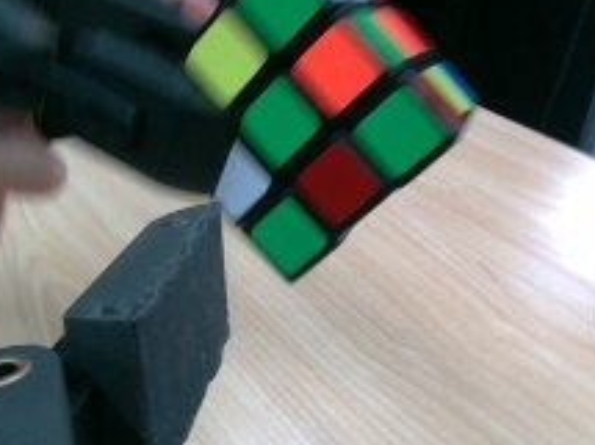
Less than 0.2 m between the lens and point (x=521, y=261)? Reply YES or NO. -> NO
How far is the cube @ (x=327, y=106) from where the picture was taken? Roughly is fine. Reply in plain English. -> Roughly 0.13 m.
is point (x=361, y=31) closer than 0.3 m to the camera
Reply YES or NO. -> YES
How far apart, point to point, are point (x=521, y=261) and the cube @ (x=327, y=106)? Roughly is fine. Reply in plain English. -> Around 0.29 m, point to point.
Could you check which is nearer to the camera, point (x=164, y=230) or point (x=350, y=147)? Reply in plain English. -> Closer: point (x=164, y=230)
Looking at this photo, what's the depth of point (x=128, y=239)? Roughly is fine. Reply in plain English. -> It's roughly 0.37 m from the lens.
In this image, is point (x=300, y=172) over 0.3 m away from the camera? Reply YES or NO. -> NO
